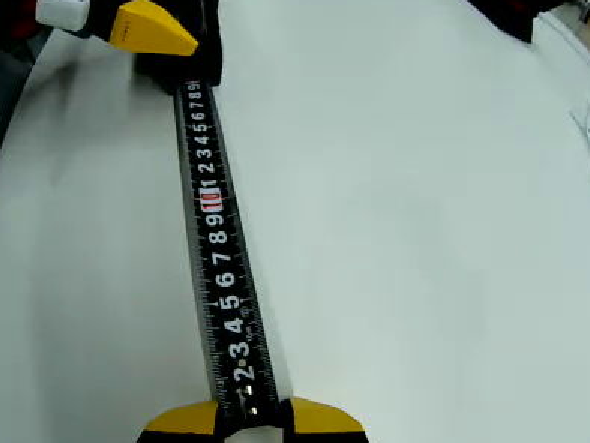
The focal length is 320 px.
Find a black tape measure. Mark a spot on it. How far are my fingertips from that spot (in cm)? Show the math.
Where the fingertips would meet: pixel (261, 388), depth ≈ 12.5 cm
Black tape measure: pixel (231, 329), depth ≈ 11.4 cm
Forward = object depth − fingertip depth = 11.4 − 12.5 = -1.1 cm
Right of the fingertips ≈ -1.1 cm
Down from the fingertips ≈ -3.0 cm
Distance = √(forward² + right² + down²) = √((-1.1)² + (-1.1)² + (-3.0)²) = 3.4 cm
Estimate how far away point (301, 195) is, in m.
0.159
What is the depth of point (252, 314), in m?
0.117
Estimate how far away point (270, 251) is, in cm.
14.9
